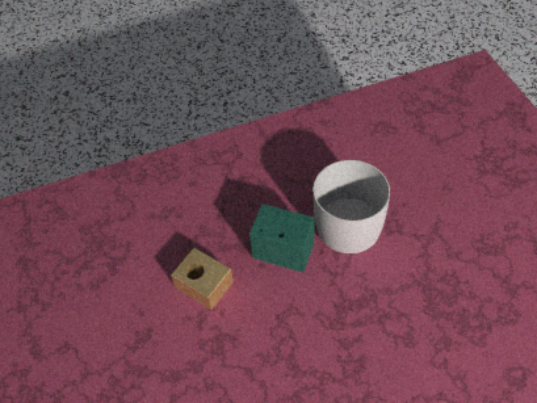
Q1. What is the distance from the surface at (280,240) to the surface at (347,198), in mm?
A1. approx. 158 mm

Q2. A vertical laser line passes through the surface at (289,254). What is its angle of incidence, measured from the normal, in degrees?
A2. approx. 90°

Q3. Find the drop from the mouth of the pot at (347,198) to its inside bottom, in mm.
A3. approx. 84 mm

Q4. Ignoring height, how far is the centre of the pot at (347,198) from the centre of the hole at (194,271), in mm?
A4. approx. 231 mm

